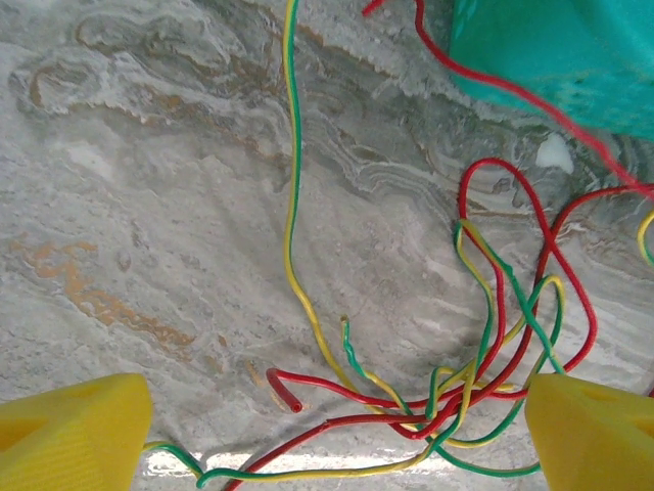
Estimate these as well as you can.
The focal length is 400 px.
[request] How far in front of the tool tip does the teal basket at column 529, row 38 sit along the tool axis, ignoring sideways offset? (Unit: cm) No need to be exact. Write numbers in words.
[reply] Six centimetres
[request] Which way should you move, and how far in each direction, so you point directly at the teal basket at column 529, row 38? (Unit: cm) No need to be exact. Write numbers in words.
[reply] Five centimetres right / eight centimetres up
